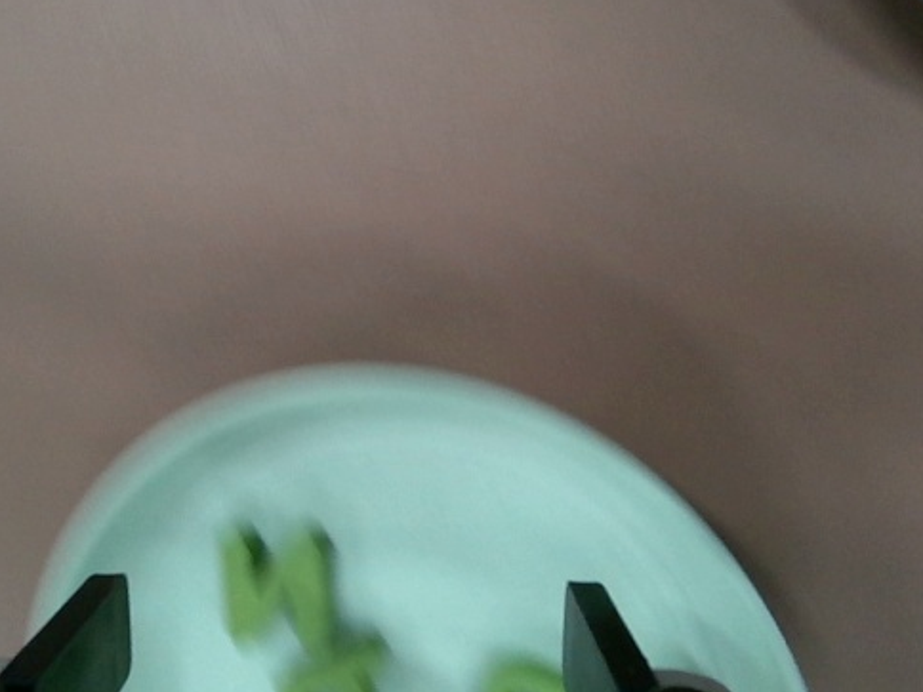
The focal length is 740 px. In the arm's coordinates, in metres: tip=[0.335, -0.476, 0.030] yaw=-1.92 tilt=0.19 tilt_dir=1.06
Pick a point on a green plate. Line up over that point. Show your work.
Green plate: at (462, 498)
Spot straight below the gripper: (378, 564)
Gap right in the picture ~ 0.022 m
Gap up in the picture ~ 0.019 m
Picture right, in the arm's axes = (cos(yaw), sin(yaw)) = (cos(-1.92), sin(-1.92)) = (-0.342, -0.940)
Picture up, in the arm's axes = (-sin(yaw), cos(yaw)) = (0.940, -0.342)
Move = gap right * picture right + gap up * picture up = 0.022 * (-0.342, -0.940) + 0.019 * (0.940, -0.342) = (0.010, -0.027) m
New position = tip + move = (0.335, -0.476) + (0.010, -0.027) = (0.345, -0.503) m
Distance to move = sqrt(0.010**2 + (-0.027)**2) = 0.029 m
Lined up already (within 0.02 m)? 0.029 >= 0.02, so no
